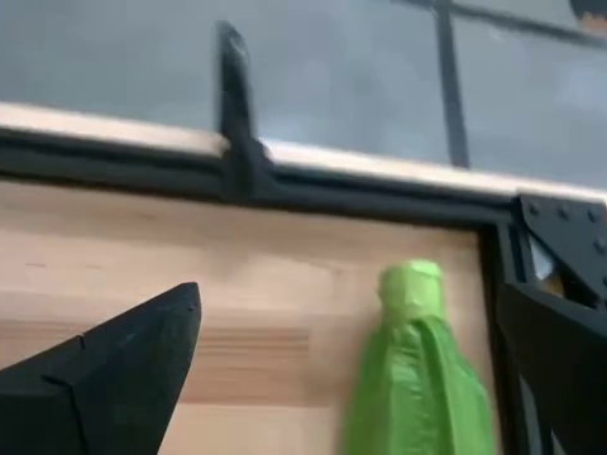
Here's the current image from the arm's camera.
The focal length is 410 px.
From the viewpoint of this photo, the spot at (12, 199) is 20 cm away.
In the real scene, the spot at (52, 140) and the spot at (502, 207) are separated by 25 cm, point to point.
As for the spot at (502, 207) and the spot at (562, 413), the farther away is the spot at (502, 207).
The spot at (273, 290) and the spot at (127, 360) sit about 14 cm from each other.
